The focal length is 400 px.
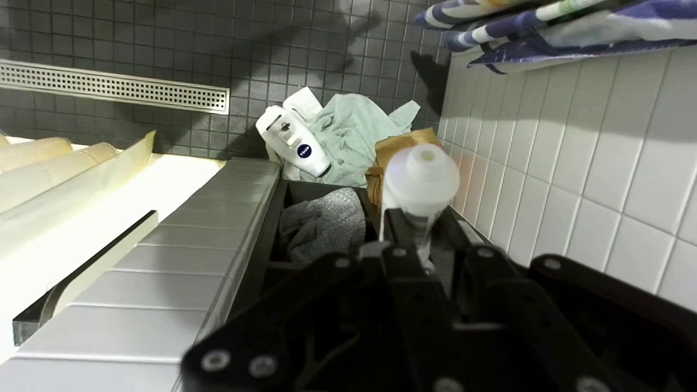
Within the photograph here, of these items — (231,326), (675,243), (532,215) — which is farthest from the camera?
(532,215)

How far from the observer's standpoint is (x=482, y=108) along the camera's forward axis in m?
0.91

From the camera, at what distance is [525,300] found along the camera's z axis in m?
0.10

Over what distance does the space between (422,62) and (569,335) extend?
1161mm

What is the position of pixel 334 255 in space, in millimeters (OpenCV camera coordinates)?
(-4, 18, 122)

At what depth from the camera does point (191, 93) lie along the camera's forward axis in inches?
43.66

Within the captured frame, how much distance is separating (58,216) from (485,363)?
2.763ft

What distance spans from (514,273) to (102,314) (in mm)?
382

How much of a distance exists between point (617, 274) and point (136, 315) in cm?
53.0

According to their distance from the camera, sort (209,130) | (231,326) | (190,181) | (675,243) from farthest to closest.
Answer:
1. (209,130)
2. (190,181)
3. (675,243)
4. (231,326)

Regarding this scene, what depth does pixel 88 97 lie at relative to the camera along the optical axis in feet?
3.56

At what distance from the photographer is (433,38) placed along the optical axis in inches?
44.86

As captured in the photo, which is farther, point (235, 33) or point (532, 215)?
point (235, 33)

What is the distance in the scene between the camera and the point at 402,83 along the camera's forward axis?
1.17 m

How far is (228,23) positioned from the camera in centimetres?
107.1

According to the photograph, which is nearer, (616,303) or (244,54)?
(616,303)

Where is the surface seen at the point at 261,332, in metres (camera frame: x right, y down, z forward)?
(-0.020, 0.031, 0.091)

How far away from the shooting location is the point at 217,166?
115.0cm

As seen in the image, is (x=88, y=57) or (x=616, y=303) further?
(x=88, y=57)

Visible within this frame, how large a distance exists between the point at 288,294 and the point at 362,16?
1.13 m

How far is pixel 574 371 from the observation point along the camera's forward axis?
72 mm

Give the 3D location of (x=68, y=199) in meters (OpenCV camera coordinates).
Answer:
(-0.526, 0.006, 0.749)

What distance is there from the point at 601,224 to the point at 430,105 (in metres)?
0.75
